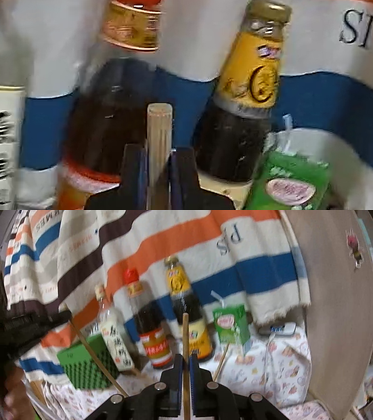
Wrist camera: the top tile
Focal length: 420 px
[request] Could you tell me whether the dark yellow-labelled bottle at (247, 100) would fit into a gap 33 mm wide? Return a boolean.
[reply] false
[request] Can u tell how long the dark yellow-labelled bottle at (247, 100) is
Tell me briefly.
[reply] 148 mm.
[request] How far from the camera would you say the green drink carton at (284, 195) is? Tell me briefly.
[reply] Somewhere near 367 mm.
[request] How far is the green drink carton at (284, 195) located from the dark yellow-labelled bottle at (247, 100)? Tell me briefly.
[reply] I get 127 mm.
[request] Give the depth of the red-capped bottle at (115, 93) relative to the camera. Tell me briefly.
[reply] Depth: 288 mm.
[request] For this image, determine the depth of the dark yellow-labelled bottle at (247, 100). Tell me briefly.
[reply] 311 mm or so.
